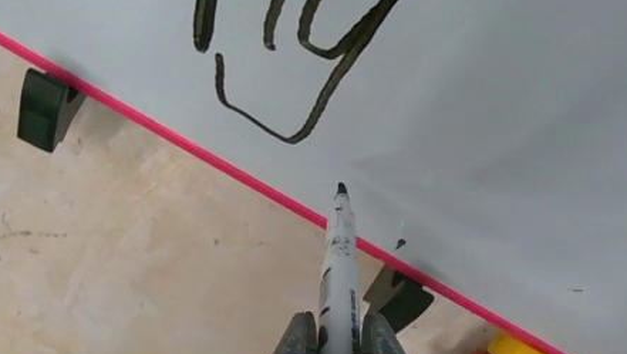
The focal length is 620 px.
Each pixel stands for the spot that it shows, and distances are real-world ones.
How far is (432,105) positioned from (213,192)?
12.3 cm

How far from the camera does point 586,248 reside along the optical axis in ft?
0.564

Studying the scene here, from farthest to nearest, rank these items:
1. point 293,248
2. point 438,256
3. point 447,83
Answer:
point 293,248, point 438,256, point 447,83

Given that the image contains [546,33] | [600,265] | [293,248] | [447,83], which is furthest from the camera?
[293,248]

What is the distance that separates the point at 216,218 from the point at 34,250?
80 mm

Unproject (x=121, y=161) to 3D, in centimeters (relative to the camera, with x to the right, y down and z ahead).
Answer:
(-7.8, -0.6, 25.9)

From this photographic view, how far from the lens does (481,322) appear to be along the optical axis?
9.68 inches

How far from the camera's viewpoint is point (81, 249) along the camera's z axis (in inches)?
10.44

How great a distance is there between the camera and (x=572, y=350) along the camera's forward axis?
0.705ft

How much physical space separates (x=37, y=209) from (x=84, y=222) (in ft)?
0.066

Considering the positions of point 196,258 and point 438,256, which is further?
point 196,258

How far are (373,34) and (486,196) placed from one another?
0.058m

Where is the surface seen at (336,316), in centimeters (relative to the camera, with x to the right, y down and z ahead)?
(0.5, 3.1, 13.6)

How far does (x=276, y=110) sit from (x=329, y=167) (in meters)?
0.025

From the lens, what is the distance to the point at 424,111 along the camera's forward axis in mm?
163

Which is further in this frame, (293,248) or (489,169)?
(293,248)

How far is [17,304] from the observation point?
271 mm

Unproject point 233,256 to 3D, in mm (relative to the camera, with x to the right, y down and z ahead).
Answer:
(-33, 34, 259)

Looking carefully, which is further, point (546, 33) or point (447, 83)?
point (447, 83)

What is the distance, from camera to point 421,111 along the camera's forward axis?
16.4 centimetres

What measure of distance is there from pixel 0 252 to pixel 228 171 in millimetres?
116

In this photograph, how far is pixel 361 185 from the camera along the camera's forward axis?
197 millimetres

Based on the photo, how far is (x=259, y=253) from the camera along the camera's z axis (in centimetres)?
25.8
